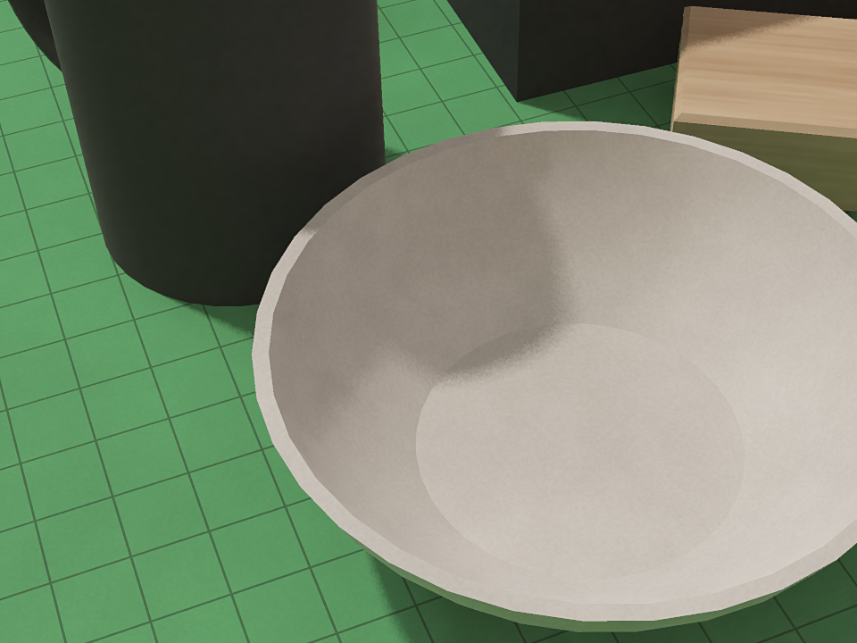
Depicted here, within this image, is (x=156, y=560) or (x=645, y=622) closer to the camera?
(x=645, y=622)

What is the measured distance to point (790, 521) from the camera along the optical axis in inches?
9.94

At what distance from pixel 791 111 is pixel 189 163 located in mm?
134

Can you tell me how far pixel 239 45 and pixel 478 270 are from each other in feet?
0.232

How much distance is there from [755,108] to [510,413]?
0.094m

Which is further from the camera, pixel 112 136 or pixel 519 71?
pixel 519 71

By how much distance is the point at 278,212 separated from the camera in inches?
11.60

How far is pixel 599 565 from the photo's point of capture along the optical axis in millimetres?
258

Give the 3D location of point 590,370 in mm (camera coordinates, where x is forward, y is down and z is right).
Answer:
(291, 10, 33)

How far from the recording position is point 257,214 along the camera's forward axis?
0.293 m

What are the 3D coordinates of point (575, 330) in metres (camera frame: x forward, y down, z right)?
(0.299, 0.002, 0.031)

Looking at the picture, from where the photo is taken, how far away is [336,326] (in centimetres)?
27.8

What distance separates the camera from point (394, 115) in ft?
1.172

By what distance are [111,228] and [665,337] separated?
0.402ft

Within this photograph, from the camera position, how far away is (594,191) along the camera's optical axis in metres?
0.300

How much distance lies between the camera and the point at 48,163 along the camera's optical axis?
13.65 inches

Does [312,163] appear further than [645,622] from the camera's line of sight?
Yes
